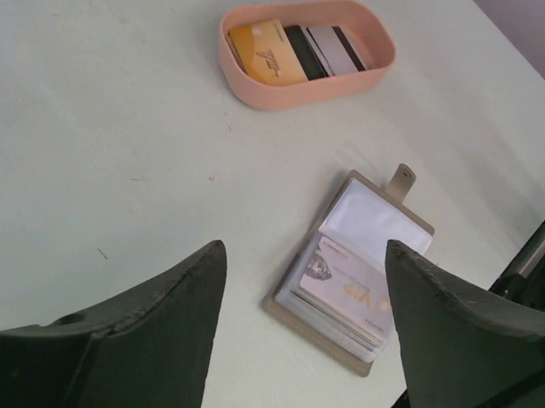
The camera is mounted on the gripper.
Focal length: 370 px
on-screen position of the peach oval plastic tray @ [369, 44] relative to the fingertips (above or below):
above
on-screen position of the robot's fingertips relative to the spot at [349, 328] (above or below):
above
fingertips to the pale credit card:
163 millimetres
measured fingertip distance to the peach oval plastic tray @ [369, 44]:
367 millimetres
